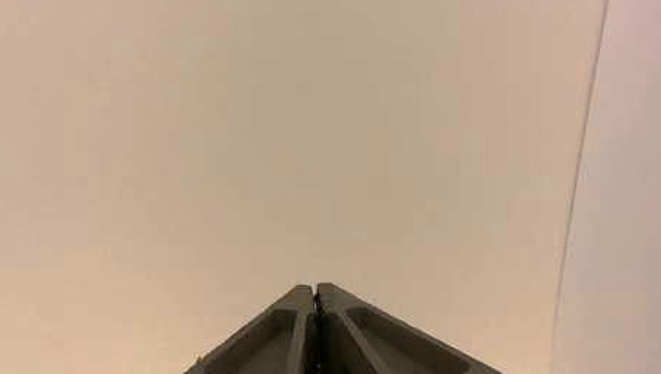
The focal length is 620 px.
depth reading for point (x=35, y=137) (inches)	21.9
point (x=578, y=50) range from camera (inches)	22.0
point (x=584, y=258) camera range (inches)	23.2
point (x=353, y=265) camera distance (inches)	24.3
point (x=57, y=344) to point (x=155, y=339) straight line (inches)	4.1
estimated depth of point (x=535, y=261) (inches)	24.9
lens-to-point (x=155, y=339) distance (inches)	25.0
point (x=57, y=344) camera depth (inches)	24.8
